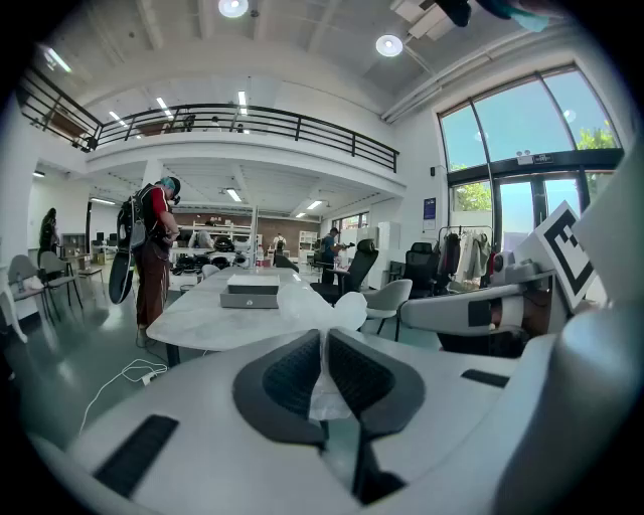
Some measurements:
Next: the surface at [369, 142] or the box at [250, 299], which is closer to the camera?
the box at [250, 299]

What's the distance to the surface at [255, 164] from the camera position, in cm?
242.4 centimetres

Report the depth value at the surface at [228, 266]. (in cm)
253.9 centimetres

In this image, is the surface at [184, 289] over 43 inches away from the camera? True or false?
true

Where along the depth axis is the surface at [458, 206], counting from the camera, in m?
2.382 metres

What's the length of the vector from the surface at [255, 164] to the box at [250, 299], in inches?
110.8 inches

